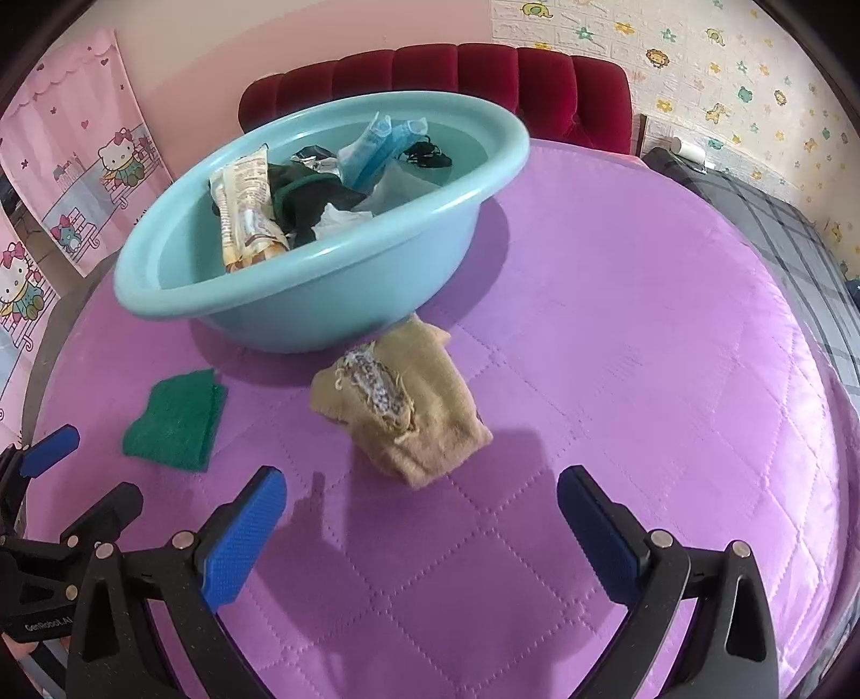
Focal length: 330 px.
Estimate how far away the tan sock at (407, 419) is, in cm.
14.2
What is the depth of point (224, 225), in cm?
17.6
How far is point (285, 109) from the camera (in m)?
0.717
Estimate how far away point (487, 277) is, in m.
0.206
